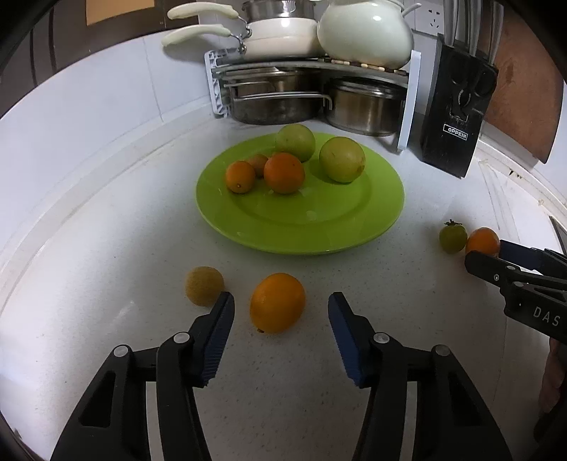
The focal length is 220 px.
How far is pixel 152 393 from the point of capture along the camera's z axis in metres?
0.101

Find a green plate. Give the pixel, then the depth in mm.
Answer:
[301, 227], 180 mm

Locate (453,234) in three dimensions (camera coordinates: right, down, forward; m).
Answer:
(0.156, -0.005, 0.151)

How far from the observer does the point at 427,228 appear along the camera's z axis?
18.6cm

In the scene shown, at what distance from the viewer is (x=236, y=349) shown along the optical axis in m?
0.126

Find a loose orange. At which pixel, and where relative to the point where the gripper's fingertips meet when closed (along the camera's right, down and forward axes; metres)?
[277, 302], offset (-0.002, 0.000, -0.011)

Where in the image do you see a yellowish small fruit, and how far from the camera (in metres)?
(205,285), 0.136 metres

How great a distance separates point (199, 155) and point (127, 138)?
0.556ft

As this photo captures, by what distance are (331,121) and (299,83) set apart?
0.313 ft

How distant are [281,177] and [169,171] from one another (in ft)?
0.655

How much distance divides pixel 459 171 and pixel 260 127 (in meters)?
0.359

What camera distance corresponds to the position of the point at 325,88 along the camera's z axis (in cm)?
32.4

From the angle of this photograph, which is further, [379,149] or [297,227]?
[379,149]

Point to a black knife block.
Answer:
(457, 106)

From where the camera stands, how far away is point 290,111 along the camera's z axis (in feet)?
1.164

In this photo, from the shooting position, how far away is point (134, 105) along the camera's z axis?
0.280 m

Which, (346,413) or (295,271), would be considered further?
(295,271)

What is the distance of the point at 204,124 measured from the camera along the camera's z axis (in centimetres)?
42.0

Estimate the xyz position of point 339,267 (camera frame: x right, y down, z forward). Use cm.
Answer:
(4.5, 2.1, 16.5)

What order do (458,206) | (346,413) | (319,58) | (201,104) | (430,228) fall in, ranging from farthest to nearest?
(201,104), (319,58), (458,206), (430,228), (346,413)

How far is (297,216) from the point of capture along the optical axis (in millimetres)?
196

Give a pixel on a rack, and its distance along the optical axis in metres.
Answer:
(313, 64), 0.248 metres
